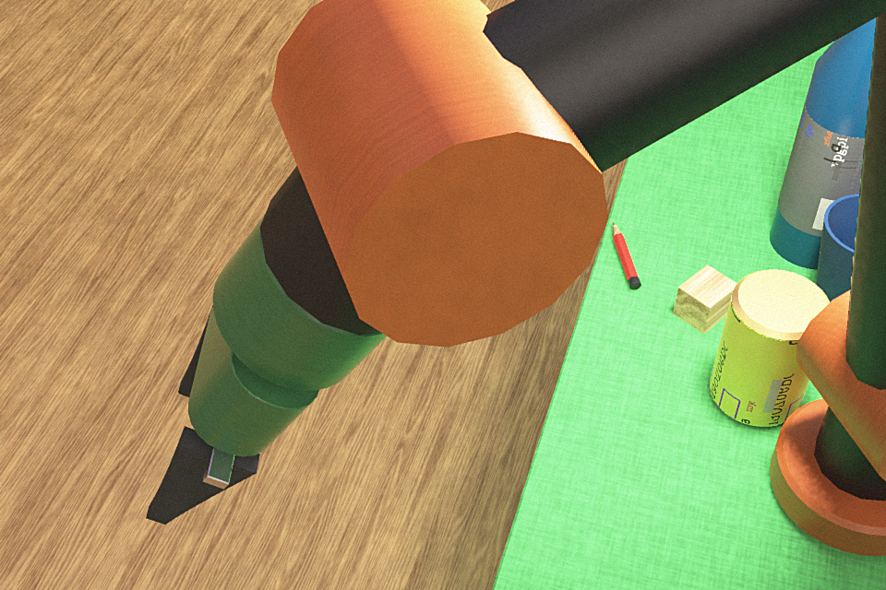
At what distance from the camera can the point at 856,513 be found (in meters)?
0.855

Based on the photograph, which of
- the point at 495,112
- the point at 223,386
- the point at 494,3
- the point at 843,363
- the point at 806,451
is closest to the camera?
the point at 495,112

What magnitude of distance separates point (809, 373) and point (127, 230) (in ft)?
5.175

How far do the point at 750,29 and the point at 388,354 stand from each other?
154.1 centimetres

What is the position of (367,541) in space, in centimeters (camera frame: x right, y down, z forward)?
(-10.8, 35.4, 171.5)

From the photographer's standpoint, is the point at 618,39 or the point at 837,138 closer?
the point at 618,39

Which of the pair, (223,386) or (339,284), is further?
(223,386)

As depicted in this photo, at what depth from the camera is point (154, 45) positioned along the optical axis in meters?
2.588

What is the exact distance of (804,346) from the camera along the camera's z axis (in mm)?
840

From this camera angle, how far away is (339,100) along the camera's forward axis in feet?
1.370

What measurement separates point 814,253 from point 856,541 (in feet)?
0.990

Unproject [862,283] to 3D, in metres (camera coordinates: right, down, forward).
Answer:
(0.256, -0.007, 0.729)

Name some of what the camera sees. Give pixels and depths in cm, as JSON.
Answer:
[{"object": "block", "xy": [704, 299], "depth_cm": 100.6}]

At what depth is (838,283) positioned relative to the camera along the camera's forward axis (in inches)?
39.40

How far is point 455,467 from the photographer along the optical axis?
5.928ft

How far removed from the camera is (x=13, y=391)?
6.255 feet

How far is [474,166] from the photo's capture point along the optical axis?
38.8cm

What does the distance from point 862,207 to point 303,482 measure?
1.230 metres
